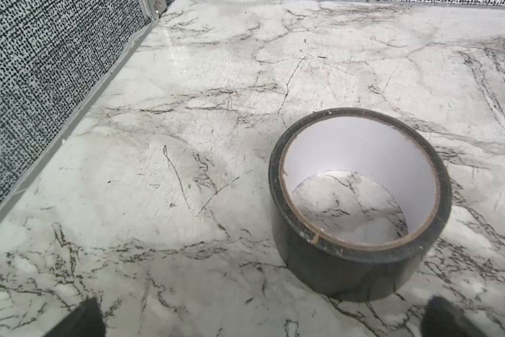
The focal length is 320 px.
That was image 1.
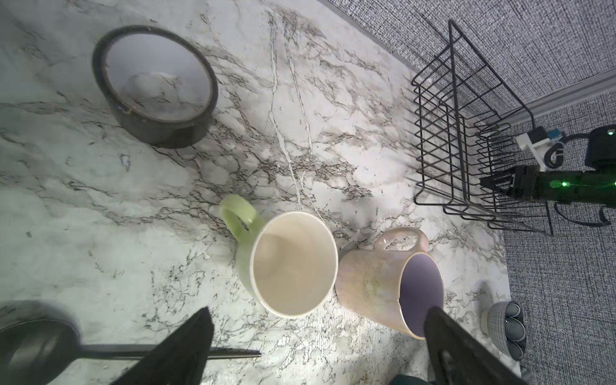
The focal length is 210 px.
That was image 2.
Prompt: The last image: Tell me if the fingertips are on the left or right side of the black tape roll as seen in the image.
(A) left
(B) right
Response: (B)

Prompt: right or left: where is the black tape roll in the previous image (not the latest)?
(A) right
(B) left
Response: (A)

